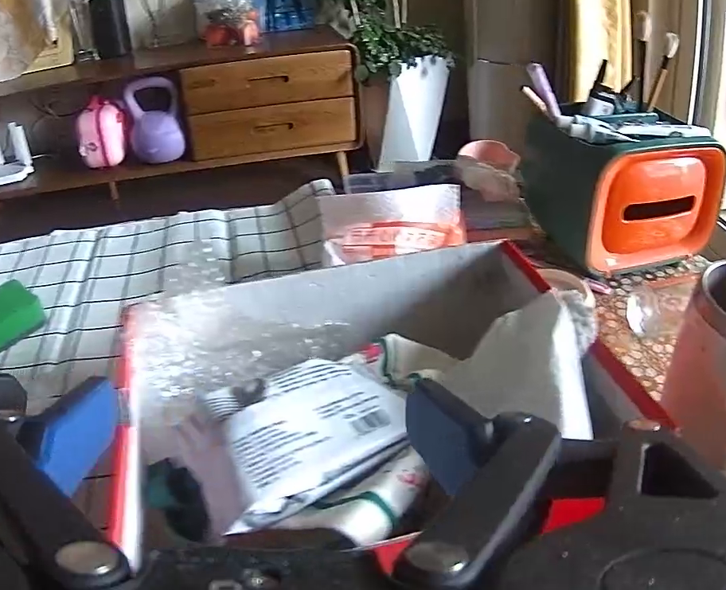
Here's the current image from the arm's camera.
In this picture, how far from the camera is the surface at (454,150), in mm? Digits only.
1935

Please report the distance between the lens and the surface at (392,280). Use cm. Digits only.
40.3

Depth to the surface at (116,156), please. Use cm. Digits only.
160.2

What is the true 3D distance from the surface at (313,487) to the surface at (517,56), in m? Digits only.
1.597

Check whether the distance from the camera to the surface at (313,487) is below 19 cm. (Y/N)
N

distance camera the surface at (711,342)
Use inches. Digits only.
11.6

